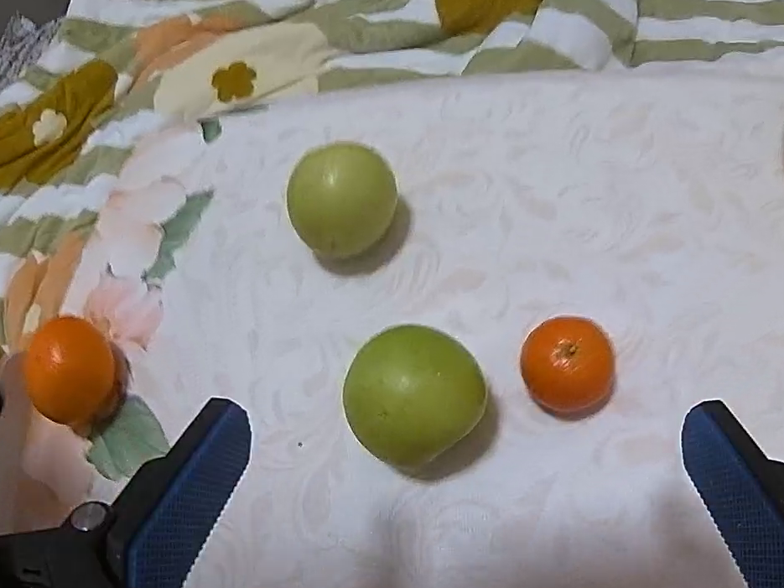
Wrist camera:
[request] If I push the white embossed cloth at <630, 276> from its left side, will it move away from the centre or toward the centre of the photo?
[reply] Away from the centre
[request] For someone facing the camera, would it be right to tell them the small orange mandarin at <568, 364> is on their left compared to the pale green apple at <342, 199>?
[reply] Yes
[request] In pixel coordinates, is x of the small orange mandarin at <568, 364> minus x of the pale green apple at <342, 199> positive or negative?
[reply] Positive
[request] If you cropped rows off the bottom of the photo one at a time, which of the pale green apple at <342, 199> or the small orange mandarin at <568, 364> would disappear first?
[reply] The small orange mandarin
